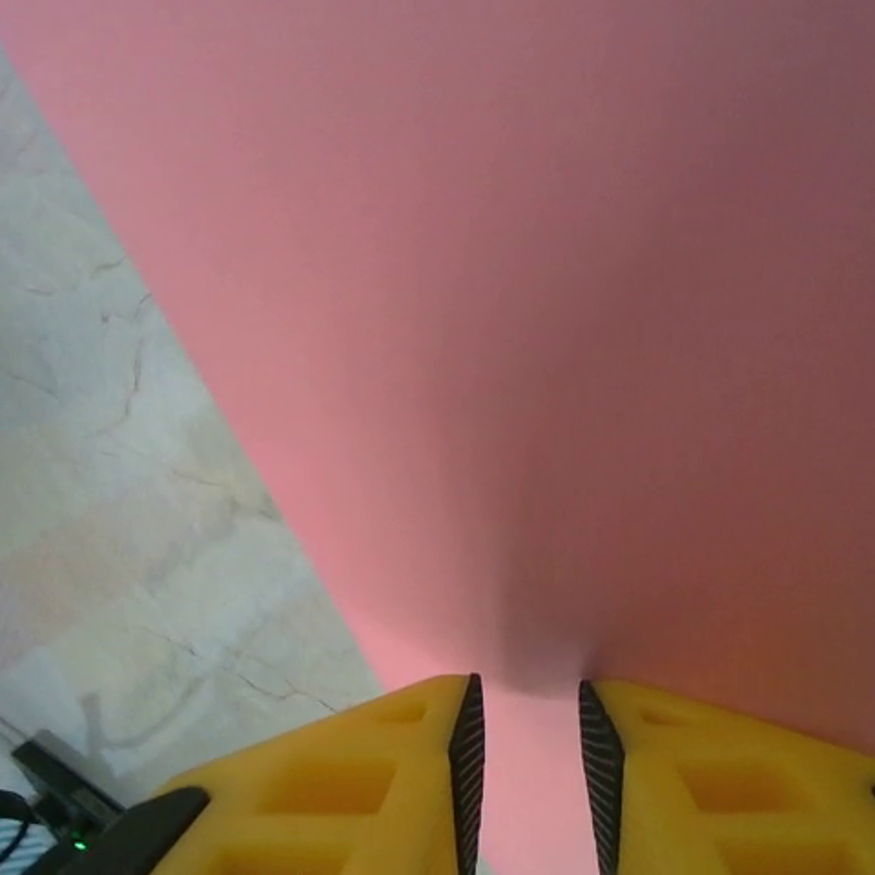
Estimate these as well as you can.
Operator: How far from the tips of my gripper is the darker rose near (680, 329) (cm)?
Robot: 5.7
